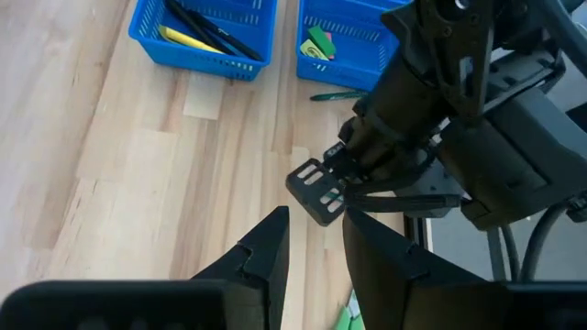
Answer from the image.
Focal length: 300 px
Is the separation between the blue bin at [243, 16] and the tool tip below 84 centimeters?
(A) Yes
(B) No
A

